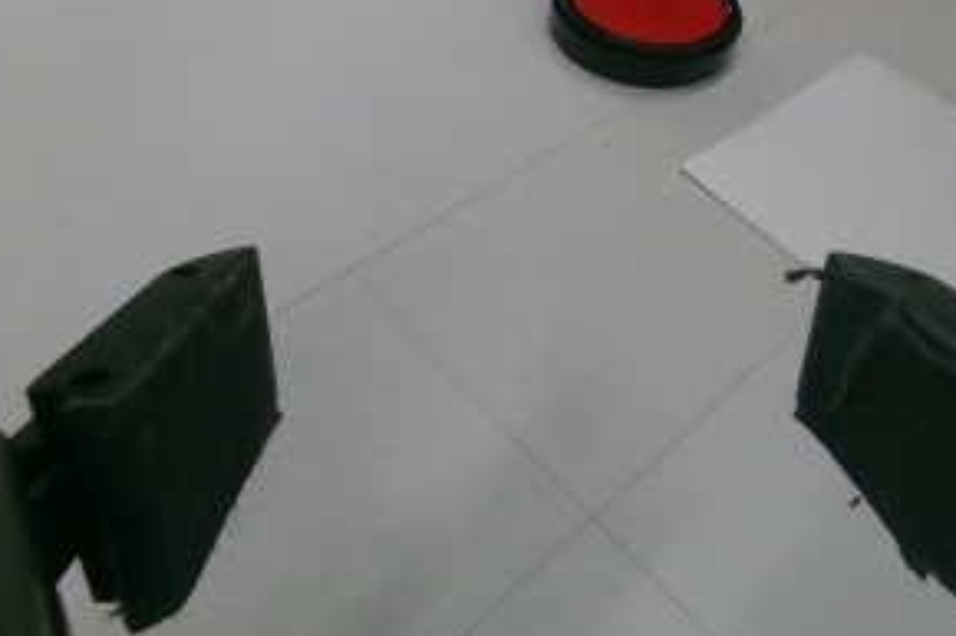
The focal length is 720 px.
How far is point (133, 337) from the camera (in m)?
0.079
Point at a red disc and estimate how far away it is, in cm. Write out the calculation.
Position in the image: (647, 4)
Edge pixels: (575, 4), (723, 4)
Apparent size = 723 - 575 = 148 px
Physical size ~ 5.5 cm
Depth = focal length * physical size / apparent size = 720 * 5.5 / 148 = 26.8 cm
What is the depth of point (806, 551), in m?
0.160
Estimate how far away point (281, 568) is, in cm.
14.9
